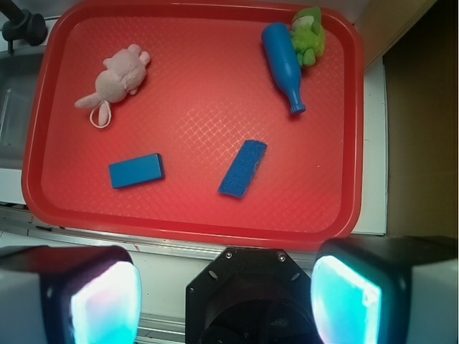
Question: What does the bottle at (282,60) measure lengthwise?
Answer: approx. 0.11 m

Question: To grasp the bottle at (282,60), what opening width is needed?
Answer: approx. 0.03 m

Question: Could you estimate how far the bottle at (282,60) is from the camera?
Answer: approx. 0.27 m

